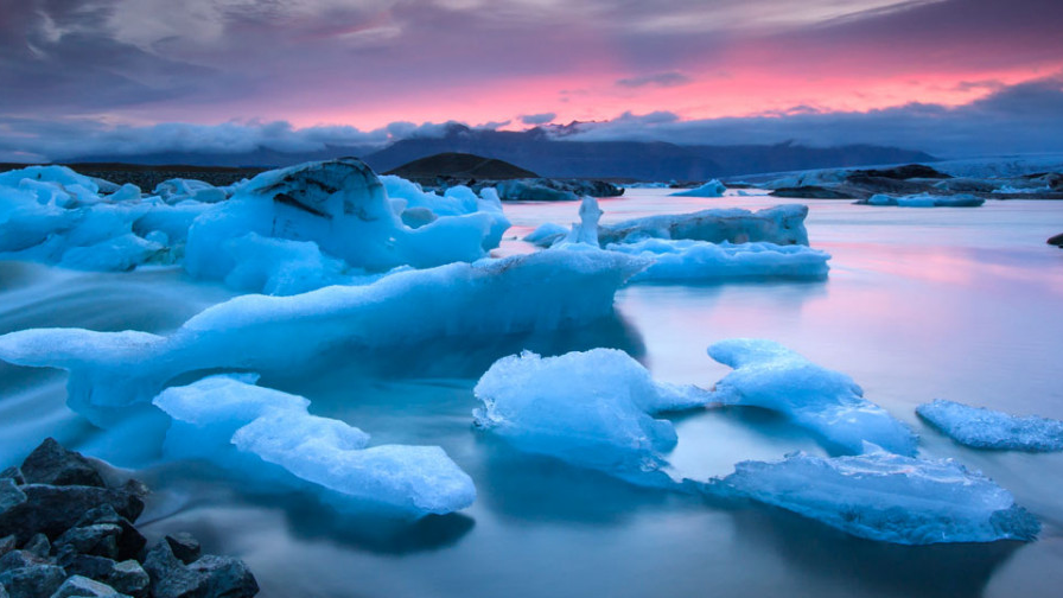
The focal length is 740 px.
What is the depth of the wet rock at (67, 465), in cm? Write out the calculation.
Edge pixels: (19, 470), (99, 472)
Real span ≈ 21.4 cm
Span in pixels = √((99 - 19)² + (472 - 470)²) = 80 px
Distance from the camera = focal length × real span / span in pixels = 740 × 21.4 / 80 = 197.9 cm
